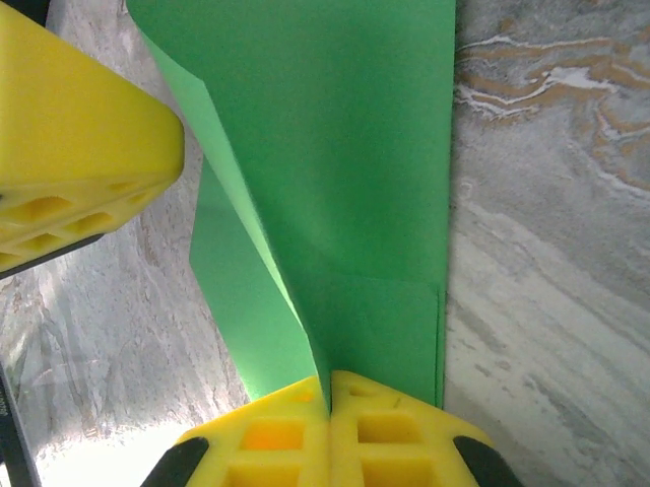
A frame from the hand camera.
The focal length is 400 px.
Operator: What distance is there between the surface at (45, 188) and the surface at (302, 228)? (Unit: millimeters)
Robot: 53 mm
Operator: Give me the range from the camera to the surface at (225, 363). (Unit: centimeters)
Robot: 13.0 cm
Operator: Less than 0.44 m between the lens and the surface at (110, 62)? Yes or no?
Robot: Yes
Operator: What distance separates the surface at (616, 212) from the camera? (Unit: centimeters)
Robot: 6.6 cm
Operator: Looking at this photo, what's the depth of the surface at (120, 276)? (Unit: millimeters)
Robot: 187 mm
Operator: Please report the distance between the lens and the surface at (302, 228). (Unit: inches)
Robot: 3.9 in
